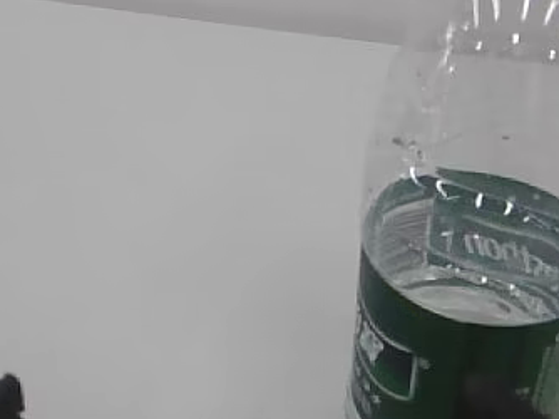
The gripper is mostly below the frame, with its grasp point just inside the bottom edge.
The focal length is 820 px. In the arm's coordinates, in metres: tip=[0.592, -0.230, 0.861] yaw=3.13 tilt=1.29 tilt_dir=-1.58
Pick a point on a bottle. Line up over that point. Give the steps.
Bottle: pixel (511, 39)
Going straight down, the gripper lands: below the image
Gap right in the image ≈ 0.164 m
Gap up in the image ≈ 0.348 m
Image right, in the arm's axes = (cos(yaw), sin(yaw)) = (cos(3.13), sin(3.13)) = (-1.000, 0.012)
Image up, in the arm's axes = (-sin(yaw), cos(yaw)) = (-0.012, -1.000)
Move = gap right * image right + gap up * image up = 0.164 * (-1.000, 0.012) + 0.348 * (-0.012, -1.000) = (-0.168, -0.346) m
Target = tip + move = (0.592, -0.230) + (-0.168, -0.346) = (0.424, -0.576) m
Length of the move = sqrt((-0.168)^2 + (-0.346)^2) = 0.385 m
Lined up before moving (within 0.02 m)? 0.385 >= 0.02, so no
